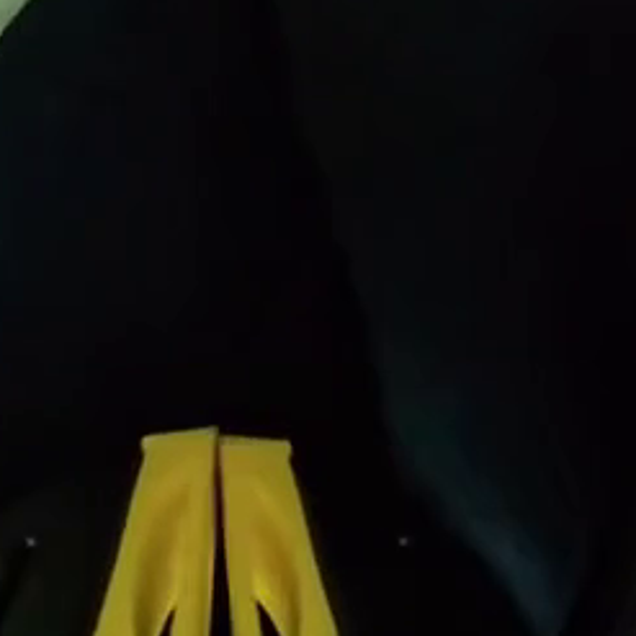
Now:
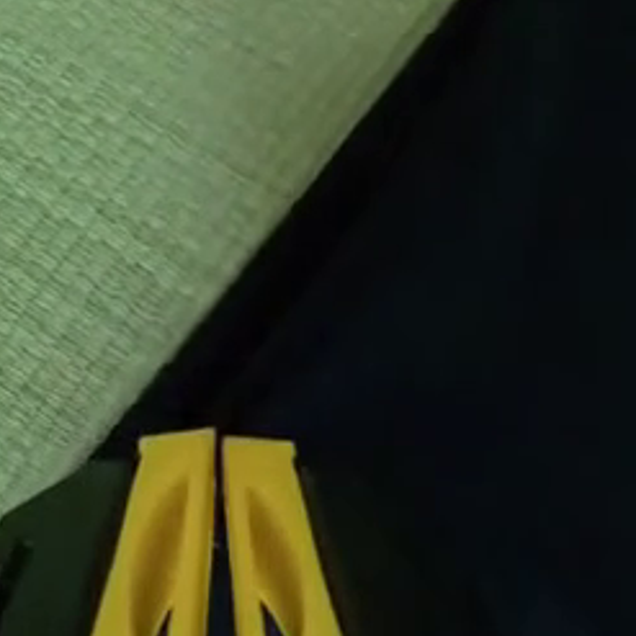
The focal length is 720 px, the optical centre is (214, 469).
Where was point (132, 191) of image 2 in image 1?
out of view
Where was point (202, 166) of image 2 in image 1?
out of view
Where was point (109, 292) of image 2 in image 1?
out of view
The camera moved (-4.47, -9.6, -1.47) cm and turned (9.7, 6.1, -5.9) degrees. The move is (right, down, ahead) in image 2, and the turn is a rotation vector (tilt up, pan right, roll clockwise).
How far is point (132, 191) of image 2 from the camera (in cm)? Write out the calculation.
Same point in image 1: out of view, so can't triangulate
Depth by eye: about 26.5 cm
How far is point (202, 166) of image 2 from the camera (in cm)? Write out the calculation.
Same point in image 1: out of view, so can't triangulate
Depth by eye: about 27.1 cm
